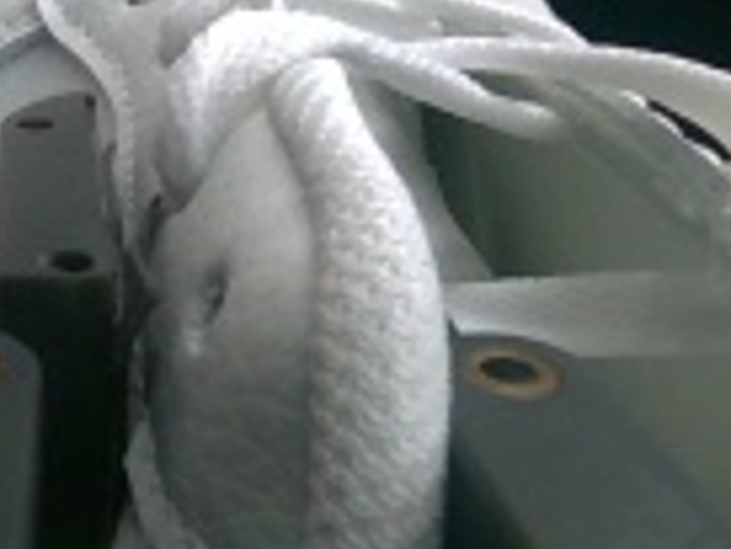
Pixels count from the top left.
<question>Between point column 637, row 530 and point column 242, row 290, which is further from where the shot was taken?</question>
<answer>point column 242, row 290</answer>
<question>depth of point column 200, row 226
I need it in centimetres.</question>
<answer>approx. 9.7 cm</answer>
<question>I want to know how far point column 2, row 487 is from the camera. I need it in centimetres.</question>
<answer>approx. 6.3 cm</answer>
<question>How long would a straight line from point column 637, row 530 to point column 2, row 487 be? I need it in centimetres.</question>
<answer>approx. 3.5 cm</answer>
<question>What depth does the camera see point column 317, row 407 at? I need it in centimetres.</question>
<answer>approx. 8.2 cm</answer>
<question>Which object has the greater depth, point column 504, row 461 or point column 376, row 82?</question>
<answer>point column 376, row 82</answer>
<question>Please compute the straight-line distance between point column 200, row 226 and point column 376, row 82. I need it in centimetres.</question>
<answer>approx. 4.2 cm</answer>
